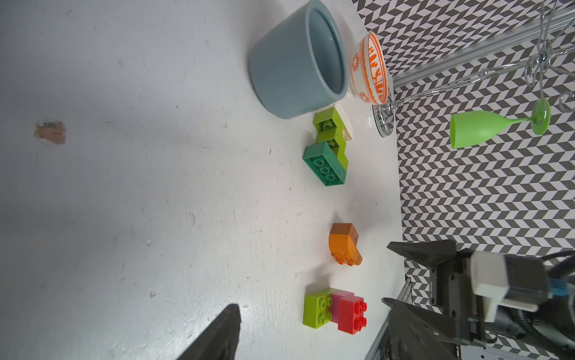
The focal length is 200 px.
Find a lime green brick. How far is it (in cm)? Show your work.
Pixel: (318, 300)
Edges: (304, 303), (330, 309)
Span in the image = √((330 - 304)² + (309 - 303)²) = 27 px
Real span ≈ 3.4 cm
Depth = focal length × real span / span in the image = 200 × 3.4 / 27 = 25.2 cm
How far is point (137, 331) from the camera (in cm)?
11.9
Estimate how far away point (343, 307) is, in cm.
24.8
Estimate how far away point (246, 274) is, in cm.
18.4
